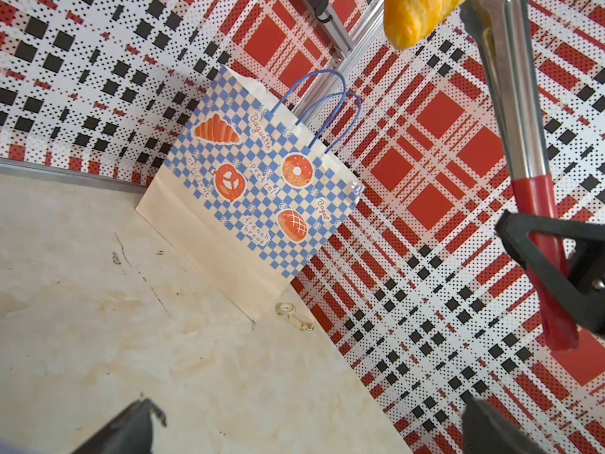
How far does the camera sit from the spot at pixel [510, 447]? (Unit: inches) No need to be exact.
That's 3 in.

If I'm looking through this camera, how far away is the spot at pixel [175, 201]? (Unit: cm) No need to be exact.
It's about 54 cm away.

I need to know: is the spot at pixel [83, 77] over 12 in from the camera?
yes

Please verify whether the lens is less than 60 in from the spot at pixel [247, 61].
yes

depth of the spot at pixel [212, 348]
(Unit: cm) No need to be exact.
Roughly 46 cm.

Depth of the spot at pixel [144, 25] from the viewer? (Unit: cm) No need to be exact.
I'd estimate 48 cm.

